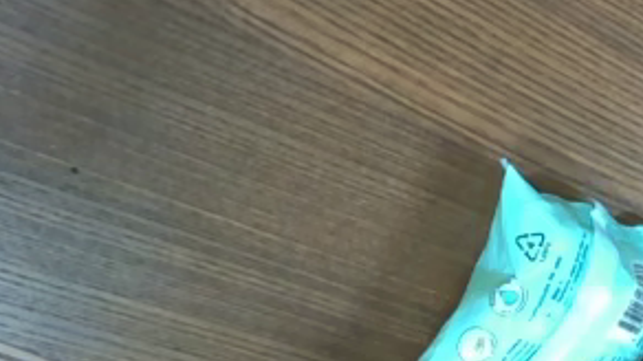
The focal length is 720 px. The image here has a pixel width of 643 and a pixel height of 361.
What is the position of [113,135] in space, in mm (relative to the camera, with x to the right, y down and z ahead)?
(-61, -13, 228)

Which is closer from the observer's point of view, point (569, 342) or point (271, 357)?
point (569, 342)

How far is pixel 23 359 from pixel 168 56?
107 millimetres

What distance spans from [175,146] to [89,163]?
1.00 inches

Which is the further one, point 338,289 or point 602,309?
point 338,289

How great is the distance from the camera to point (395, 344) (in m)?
0.248

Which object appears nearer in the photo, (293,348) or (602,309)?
(602,309)

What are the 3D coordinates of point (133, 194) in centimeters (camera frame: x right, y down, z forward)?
(-5.6, 0.5, 23.1)

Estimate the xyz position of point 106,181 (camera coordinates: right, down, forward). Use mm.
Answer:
(-64, 1, 230)

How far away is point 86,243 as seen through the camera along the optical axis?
233 millimetres

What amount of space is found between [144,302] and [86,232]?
0.028 m

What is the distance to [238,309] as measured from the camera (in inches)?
9.48

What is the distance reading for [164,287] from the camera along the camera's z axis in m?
0.238

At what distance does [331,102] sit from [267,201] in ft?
0.123

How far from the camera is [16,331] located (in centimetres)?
23.7

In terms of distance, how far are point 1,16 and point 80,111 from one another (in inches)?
1.24

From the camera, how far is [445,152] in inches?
9.29

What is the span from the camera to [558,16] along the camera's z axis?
230 mm

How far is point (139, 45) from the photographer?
8.80 inches

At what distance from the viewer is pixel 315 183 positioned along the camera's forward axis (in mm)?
235
